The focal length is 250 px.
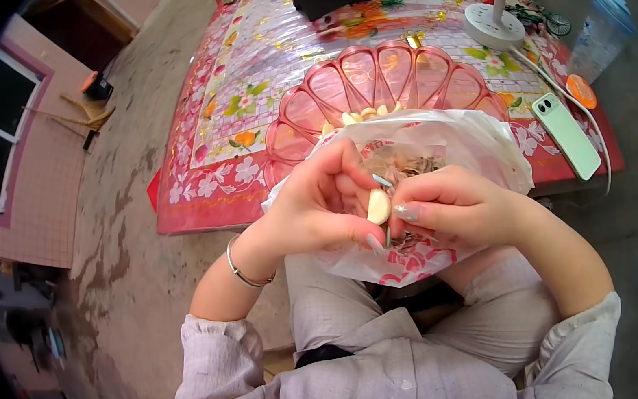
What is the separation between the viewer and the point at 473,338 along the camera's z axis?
290 mm

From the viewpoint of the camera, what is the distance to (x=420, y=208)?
15.4 cm

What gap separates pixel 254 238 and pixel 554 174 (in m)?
0.40

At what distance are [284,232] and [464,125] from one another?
16.0 centimetres

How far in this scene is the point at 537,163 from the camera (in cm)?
25.4

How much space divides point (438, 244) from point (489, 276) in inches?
7.38

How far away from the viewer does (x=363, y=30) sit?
16.34 inches

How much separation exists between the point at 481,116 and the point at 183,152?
53.2cm

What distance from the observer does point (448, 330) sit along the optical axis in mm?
357

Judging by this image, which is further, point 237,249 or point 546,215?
point 237,249

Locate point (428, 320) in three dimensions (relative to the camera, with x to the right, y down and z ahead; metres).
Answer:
(0.237, 0.268, 0.467)

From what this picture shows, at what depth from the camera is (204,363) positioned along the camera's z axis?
0.21 meters

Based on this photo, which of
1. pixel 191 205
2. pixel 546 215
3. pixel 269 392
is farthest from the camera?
pixel 191 205

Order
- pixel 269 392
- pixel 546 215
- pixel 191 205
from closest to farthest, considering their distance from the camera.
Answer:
pixel 546 215 → pixel 269 392 → pixel 191 205

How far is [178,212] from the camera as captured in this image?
0.45 meters

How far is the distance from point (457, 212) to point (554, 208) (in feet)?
2.24

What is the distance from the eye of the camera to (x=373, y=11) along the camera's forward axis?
1.381ft

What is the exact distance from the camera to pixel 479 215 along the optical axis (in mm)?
136

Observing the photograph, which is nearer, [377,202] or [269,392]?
[377,202]

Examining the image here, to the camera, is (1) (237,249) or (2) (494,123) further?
(1) (237,249)

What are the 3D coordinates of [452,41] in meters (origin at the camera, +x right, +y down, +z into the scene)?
(0.238, -0.296, 0.346)

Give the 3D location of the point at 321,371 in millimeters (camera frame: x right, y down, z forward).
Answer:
(-2, 217, 265)

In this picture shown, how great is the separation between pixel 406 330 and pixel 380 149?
0.32 metres
